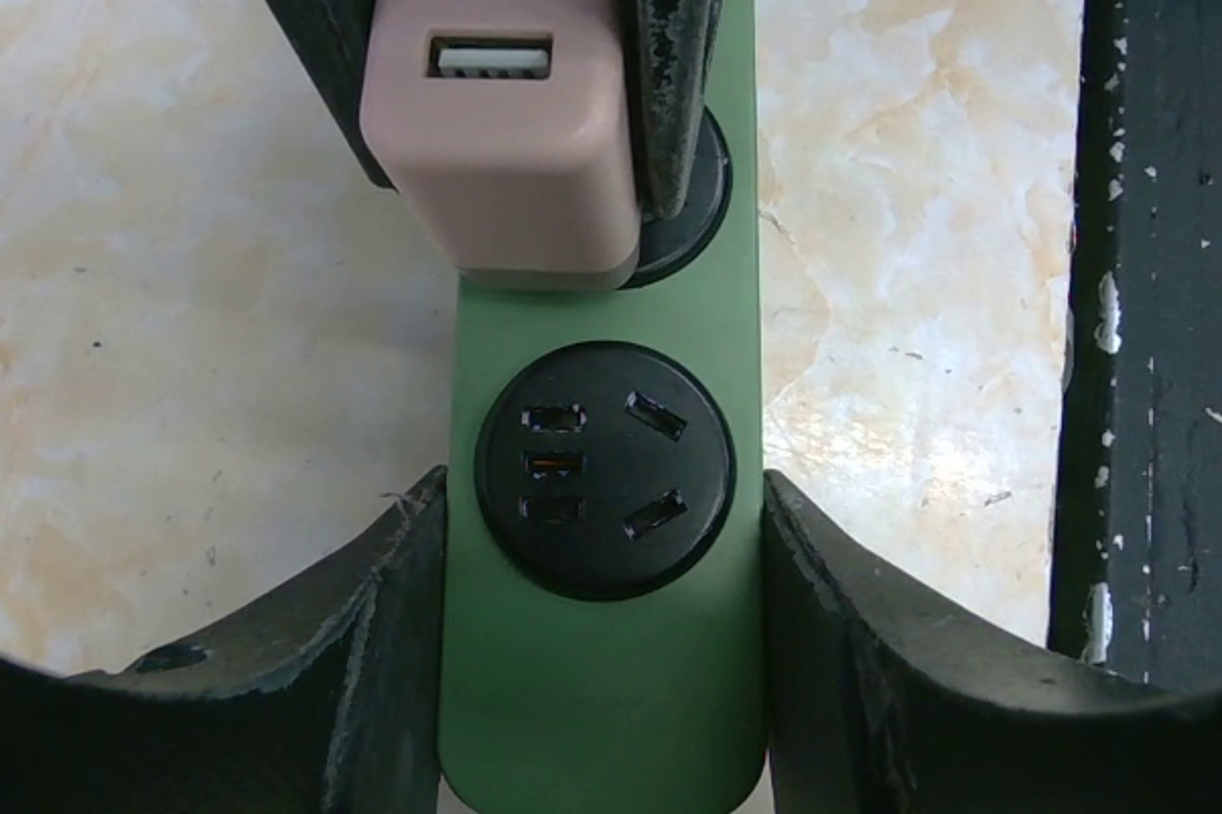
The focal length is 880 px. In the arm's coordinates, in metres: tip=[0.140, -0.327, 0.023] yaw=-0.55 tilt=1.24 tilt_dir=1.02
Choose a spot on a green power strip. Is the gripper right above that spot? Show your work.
Green power strip: at (601, 713)
Going straight down, the gripper lands at: (606, 493)
Error right in the picture ≈ -0.001 m
Error up in the picture ≈ -0.036 m
Picture right, in the arm's axes = (cos(yaw), sin(yaw)) = (cos(-0.55), sin(-0.55)) = (0.853, -0.523)
Picture up, in the arm's axes = (-sin(yaw), cos(yaw)) = (0.523, 0.853)
Move = error right × picture right + error up × picture up = -0.001 × (0.853, -0.523) + (-0.036) × (0.523, 0.853) = (-0.020, -0.030) m
Target = tip + move = (0.140, -0.327) + (-0.020, -0.030) = (0.120, -0.357) m
Distance to move = √((-0.020)² + (-0.030)²) = 0.036 m
Lined up (within 0.02 m)? 0.036 ≥ 0.02, so no
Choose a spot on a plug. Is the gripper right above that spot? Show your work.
Plug: at (494, 100)
Going straight down, the gripper lands at: (606, 493)
Error right in the picture ≈ -0.011 m
Error up in the picture ≈ 0.020 m
Picture right, in the arm's axes = (cos(yaw), sin(yaw)) = (cos(-0.55), sin(-0.55)) = (0.853, -0.523)
Picture up, in the arm's axes = (-sin(yaw), cos(yaw)) = (0.523, 0.853)
Move = error right × picture right + error up × picture up = -0.011 × (0.853, -0.523) + 0.020 × (0.523, 0.853) = (0.001, 0.023) m
Target = tip + move = (0.140, -0.327) + (0.001, 0.023) = (0.141, -0.304) m
Distance to move = √(0.001² + 0.023²) = 0.023 m
Lined up (within 0.02 m)? 0.023 ≥ 0.02, so no
